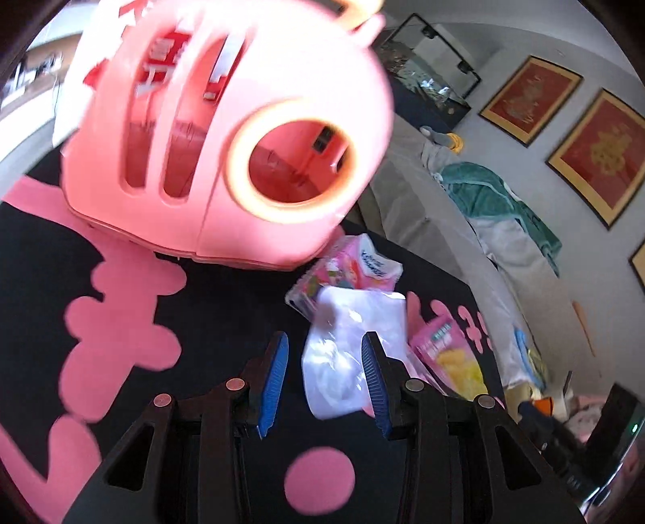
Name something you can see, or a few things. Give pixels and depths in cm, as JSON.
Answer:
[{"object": "crumpled white plastic wrapper", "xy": [343, 363], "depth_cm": 13.3}, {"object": "pink tissue packet", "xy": [359, 266], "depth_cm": 20.1}, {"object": "pink slotted basket", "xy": [210, 133], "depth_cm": 7.5}, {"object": "black table", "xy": [226, 323], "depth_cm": 12.9}]

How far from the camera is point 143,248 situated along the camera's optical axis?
0.121 meters

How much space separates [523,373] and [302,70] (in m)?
0.875

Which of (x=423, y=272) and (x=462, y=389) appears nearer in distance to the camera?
(x=462, y=389)

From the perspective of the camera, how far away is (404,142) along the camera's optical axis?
5.550 ft

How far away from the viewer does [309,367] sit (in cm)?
12.6

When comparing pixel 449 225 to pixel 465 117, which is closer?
pixel 449 225

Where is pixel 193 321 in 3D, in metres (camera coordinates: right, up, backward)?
(-0.070, -0.026, -0.119)

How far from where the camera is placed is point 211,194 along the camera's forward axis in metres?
0.094

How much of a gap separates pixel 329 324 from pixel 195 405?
8.1cm

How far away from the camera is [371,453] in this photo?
124 millimetres

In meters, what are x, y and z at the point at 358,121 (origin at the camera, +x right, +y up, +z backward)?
(0.015, 0.065, -0.093)

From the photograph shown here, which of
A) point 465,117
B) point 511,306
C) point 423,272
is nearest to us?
point 423,272

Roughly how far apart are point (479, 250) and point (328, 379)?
49.01 inches

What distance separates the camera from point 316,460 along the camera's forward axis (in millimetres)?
106

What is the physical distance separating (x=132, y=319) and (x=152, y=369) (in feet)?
0.092

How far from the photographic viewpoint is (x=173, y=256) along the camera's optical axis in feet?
0.433

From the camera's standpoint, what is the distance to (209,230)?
111 mm
